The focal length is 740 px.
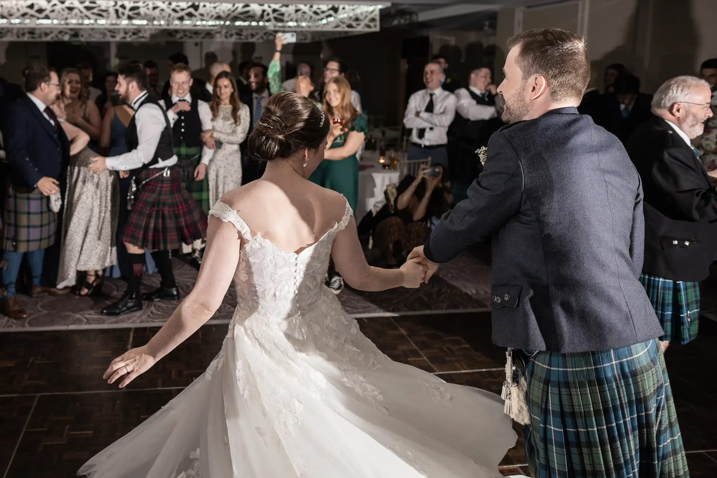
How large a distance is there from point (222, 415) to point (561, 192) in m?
1.13

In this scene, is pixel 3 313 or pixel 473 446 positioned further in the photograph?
pixel 3 313

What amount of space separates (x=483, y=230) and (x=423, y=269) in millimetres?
614

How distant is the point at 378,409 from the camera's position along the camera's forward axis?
86.7 inches

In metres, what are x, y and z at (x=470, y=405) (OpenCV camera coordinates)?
(0.36, 0.54, 2.42)

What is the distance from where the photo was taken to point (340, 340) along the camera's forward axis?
2.30 m

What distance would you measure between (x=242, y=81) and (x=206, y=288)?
232 inches

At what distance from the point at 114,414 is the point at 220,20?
5556mm

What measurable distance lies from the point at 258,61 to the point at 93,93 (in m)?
1.81

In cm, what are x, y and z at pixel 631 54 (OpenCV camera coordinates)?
(263, -178, 719)

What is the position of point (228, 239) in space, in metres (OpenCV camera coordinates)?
(-0.35, 0.00, 2.03)

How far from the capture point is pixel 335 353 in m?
2.25

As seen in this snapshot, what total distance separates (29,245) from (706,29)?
555 centimetres

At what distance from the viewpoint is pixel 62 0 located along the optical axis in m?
7.34

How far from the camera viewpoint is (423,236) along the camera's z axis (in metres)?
6.15

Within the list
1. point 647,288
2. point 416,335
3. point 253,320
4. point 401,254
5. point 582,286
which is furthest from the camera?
point 401,254

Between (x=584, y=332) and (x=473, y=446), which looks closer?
(x=584, y=332)

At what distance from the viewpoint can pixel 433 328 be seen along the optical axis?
4.61m

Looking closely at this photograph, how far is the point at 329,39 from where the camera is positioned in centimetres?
823

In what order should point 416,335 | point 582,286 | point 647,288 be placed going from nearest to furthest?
point 582,286 < point 647,288 < point 416,335

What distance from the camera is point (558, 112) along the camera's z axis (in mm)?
1877

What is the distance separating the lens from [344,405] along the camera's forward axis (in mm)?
2150
